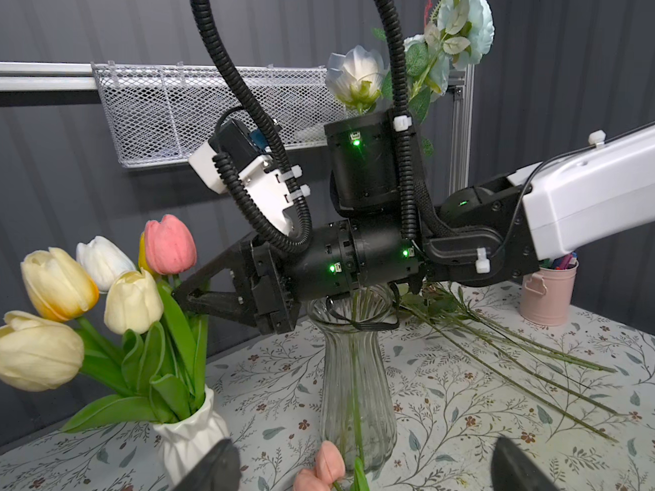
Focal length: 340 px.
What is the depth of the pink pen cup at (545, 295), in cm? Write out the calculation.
Actual span: about 11.0 cm
Edge pixels: (540, 324), (551, 269)
Span in pixels = sqrt((551 - 540)^2 + (324 - 269)^2) = 56 px
Depth = focal length * actual span / span in pixels = 340 * 11.0 / 56 = 66.8 cm
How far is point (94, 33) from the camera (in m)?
0.436
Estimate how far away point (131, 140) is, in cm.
42.1
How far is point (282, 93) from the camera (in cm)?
53.8
